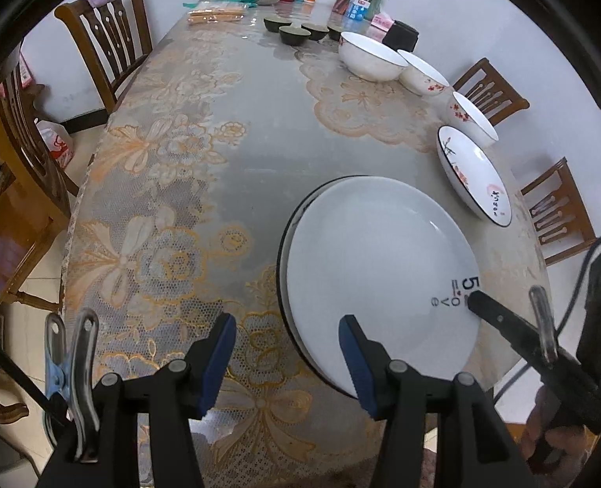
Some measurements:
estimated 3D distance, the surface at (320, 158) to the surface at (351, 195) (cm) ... 7.3
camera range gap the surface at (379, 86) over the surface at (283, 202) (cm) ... 14.4
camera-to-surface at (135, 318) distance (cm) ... 13.7
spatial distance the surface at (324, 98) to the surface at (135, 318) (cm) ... 32.5
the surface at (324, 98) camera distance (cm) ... 28.1
